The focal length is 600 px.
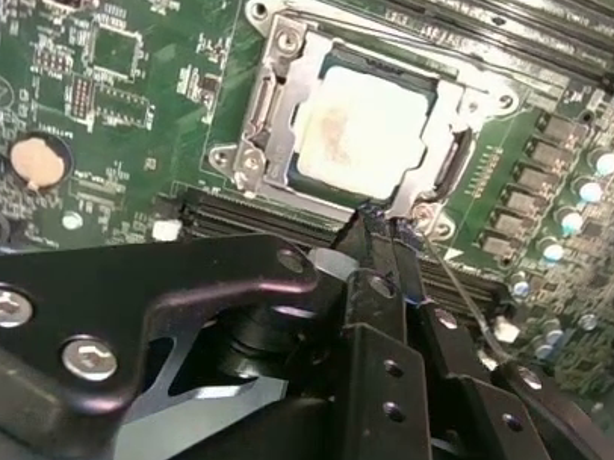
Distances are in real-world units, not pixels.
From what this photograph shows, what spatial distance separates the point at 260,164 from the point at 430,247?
0.248ft

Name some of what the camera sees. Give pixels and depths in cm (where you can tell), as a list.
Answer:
- cpu cover (285, 99): 21.9 cm
- thin wire lever (471, 306)

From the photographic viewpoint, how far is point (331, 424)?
0.260ft

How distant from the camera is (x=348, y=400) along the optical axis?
0.08 metres

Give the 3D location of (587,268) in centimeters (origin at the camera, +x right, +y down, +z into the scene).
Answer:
(12.1, 1.6, 25.1)

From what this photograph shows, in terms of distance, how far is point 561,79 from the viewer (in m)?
0.22

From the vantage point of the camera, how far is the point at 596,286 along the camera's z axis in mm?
255

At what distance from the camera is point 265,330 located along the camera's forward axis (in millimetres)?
106

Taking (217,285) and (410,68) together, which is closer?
(217,285)

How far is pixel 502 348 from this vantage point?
270 mm

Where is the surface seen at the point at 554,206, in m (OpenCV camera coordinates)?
(0.100, -0.009, 0.239)

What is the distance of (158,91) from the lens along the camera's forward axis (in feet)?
0.74

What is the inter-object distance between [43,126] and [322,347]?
173mm

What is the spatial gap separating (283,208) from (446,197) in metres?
0.07

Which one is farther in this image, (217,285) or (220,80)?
(220,80)

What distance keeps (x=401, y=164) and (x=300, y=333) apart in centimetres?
13.0

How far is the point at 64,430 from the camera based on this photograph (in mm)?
65

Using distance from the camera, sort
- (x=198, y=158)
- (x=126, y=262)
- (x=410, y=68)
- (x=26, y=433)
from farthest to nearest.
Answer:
(x=198, y=158) → (x=410, y=68) → (x=126, y=262) → (x=26, y=433)
